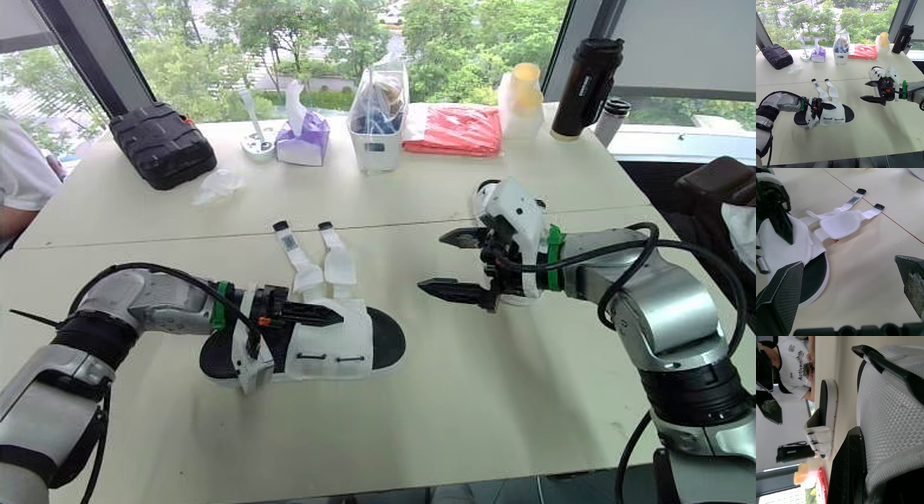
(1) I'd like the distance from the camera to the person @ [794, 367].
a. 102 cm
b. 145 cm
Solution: a
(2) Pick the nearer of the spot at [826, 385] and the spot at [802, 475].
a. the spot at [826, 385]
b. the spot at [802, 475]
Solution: a
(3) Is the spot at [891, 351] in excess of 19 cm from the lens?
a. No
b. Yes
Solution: a
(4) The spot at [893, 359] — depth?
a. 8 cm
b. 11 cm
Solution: a
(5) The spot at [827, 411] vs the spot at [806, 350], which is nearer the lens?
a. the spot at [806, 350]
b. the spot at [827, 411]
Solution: b
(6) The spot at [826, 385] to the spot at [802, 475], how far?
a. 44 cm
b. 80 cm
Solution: a
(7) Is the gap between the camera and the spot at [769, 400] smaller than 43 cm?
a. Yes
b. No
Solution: a
